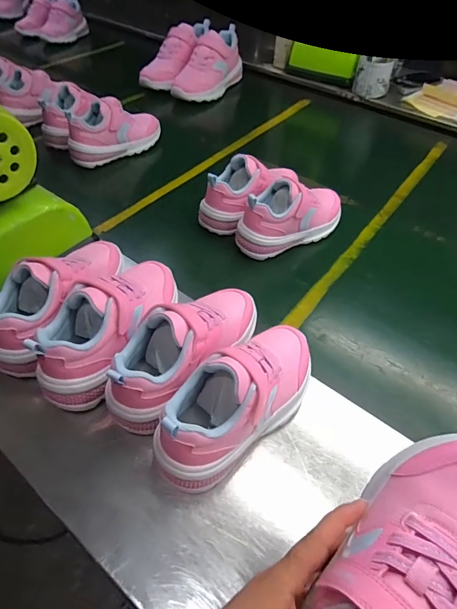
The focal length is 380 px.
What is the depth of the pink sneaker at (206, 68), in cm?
98.2
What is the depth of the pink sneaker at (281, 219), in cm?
59.9
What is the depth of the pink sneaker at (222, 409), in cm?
36.8
